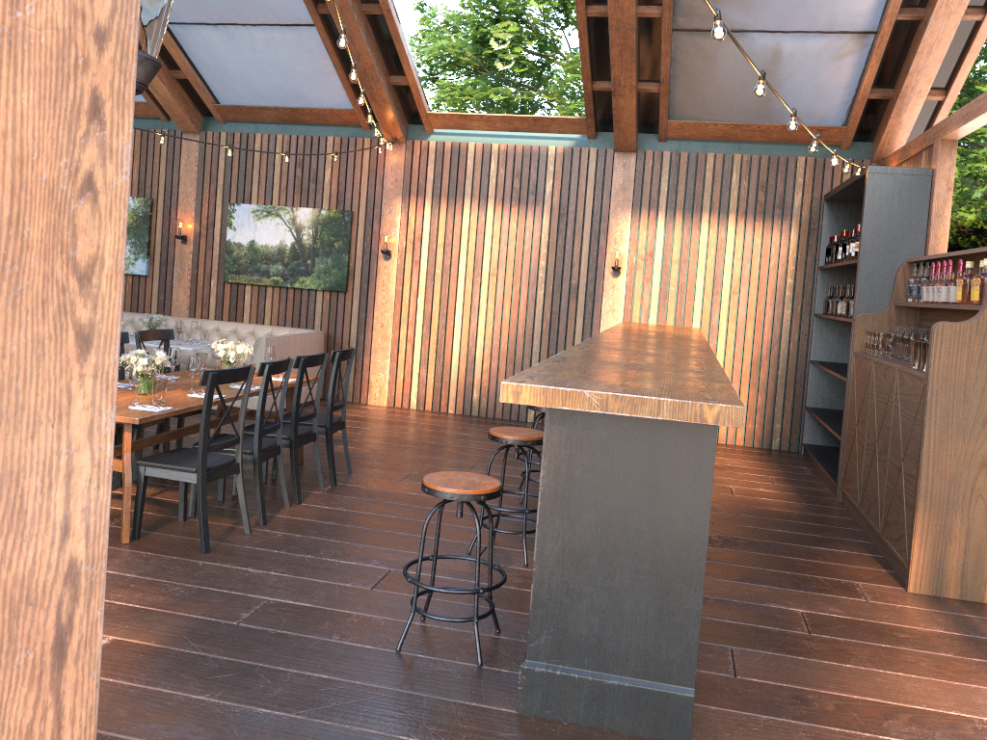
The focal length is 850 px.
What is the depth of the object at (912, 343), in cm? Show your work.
Edge pixels: (910, 327), (912, 364)
Real span ≈ 27.8 cm
Apparent span = √((912 - 910)² + (364 - 327)²) = 37 px
Distance = focal length · real span / apparent span = 850 · 27.8 / 37 = 638.6 cm
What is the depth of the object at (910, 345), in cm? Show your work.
Edge pixels: (910, 327), (910, 359)
Real span ≈ 25.5 cm
Apparent span = 359 - 327 = 32 px
Distance = focal length · real span / apparent span = 850 · 25.5 / 32 = 677.3 cm
